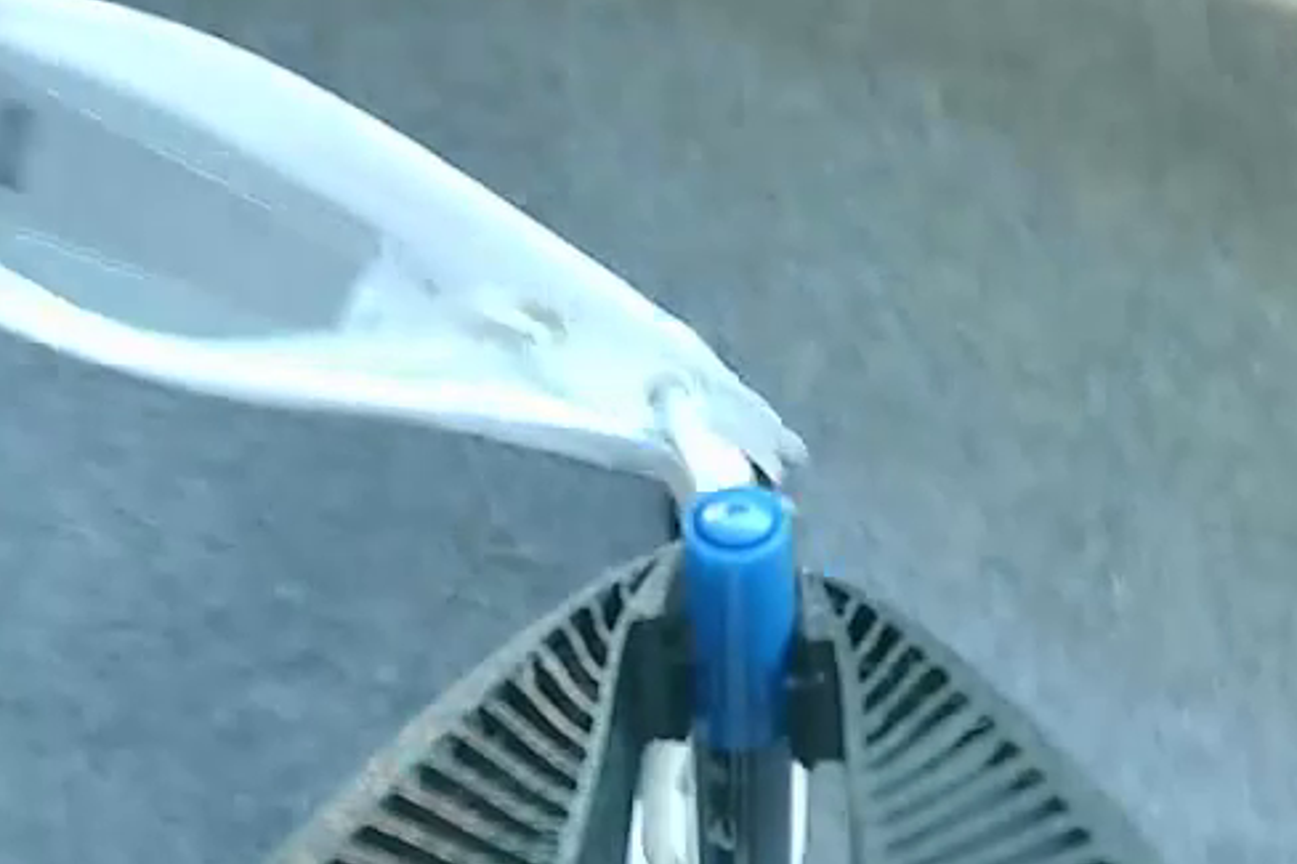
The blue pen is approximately 0.011 m in width.
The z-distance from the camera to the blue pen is 0.117 m.
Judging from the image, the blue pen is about 0.027 m long.
